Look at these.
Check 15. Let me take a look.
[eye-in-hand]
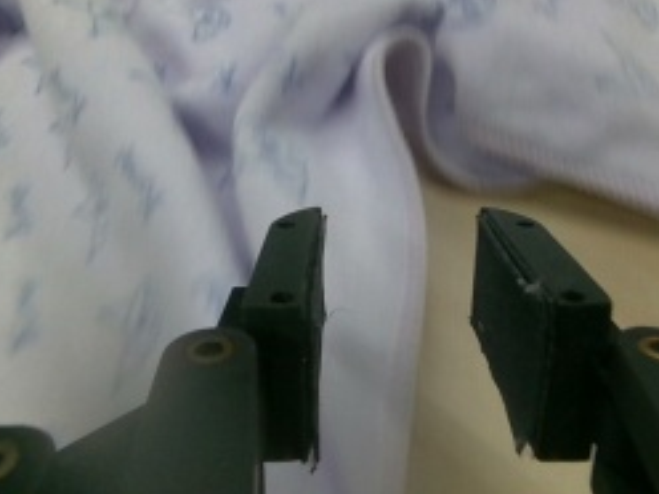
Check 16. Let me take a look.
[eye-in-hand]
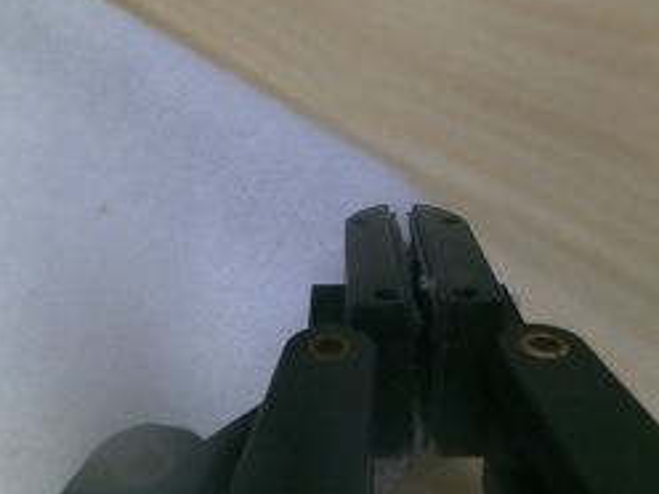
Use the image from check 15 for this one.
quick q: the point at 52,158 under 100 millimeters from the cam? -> no
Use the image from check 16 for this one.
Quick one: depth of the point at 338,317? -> 83 millimeters
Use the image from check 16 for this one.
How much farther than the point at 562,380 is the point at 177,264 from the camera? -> 55 millimeters
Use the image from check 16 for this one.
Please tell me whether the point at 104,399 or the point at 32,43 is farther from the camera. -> the point at 32,43
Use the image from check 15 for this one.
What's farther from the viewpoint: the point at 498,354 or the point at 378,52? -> the point at 378,52
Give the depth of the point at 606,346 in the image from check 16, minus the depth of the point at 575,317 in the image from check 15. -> 46 millimeters
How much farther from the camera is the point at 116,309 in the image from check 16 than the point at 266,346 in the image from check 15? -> 40 millimeters
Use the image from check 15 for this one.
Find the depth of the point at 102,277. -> 169 millimeters
